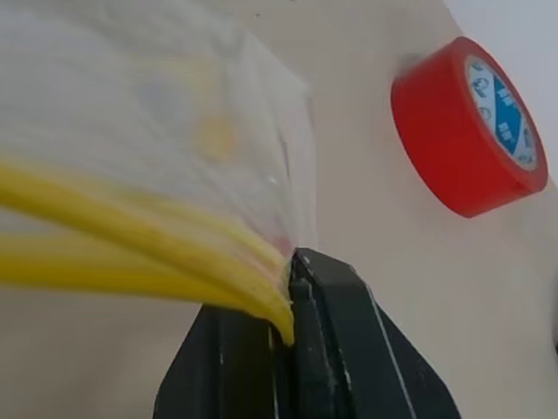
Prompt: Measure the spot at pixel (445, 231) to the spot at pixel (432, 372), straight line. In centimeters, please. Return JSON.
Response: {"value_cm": 29.9}

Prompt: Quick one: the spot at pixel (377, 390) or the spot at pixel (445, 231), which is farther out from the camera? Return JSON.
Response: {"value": "spot at pixel (445, 231)"}

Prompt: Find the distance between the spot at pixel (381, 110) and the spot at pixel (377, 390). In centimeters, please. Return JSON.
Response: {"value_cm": 31.0}

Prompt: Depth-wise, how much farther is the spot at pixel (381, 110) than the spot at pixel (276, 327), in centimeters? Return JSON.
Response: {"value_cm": 28.7}

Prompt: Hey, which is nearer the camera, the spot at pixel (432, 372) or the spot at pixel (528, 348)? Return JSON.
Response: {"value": "spot at pixel (432, 372)"}

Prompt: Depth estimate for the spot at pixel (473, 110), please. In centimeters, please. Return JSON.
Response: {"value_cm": 33.9}

